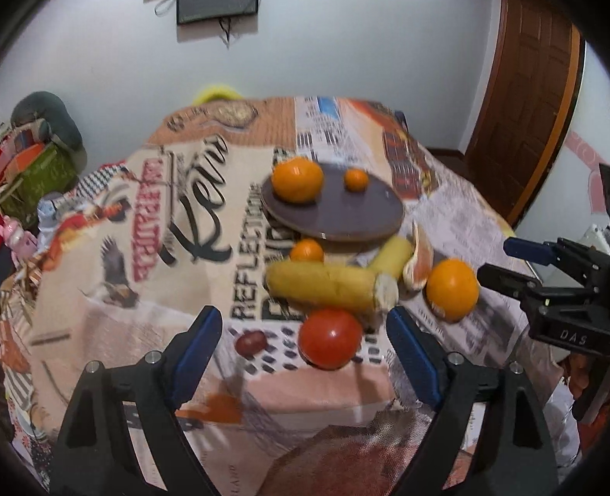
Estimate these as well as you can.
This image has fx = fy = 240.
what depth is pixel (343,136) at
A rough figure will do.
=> 46 cm, roughly.
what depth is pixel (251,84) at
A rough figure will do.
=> 104 cm, roughly.
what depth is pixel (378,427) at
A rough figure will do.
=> 13 cm, roughly.
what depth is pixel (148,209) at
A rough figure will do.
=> 27 cm, roughly.
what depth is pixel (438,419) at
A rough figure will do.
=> 4 cm, roughly.
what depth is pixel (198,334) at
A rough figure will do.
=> 8 cm, roughly.
